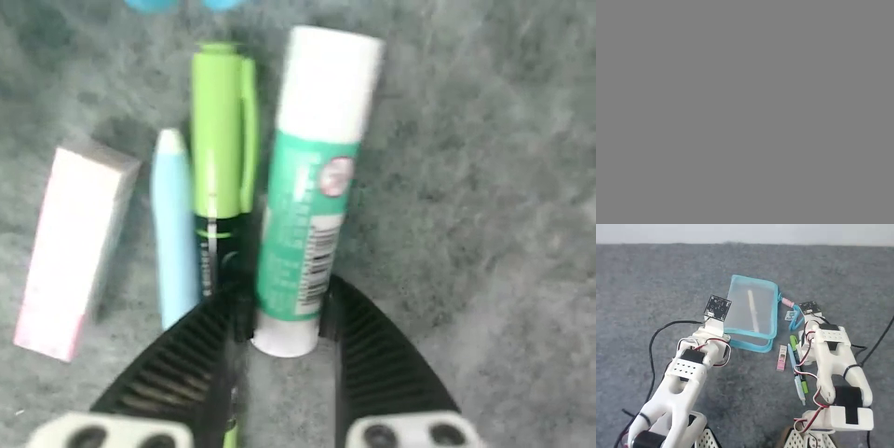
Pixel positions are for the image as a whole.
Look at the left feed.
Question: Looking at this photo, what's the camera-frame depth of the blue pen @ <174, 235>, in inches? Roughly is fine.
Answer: Roughly 4in.

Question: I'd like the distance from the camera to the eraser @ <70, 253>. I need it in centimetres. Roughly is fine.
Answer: About 11cm from the camera.

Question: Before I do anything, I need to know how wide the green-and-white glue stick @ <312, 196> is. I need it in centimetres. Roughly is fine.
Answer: Approximately 2cm.

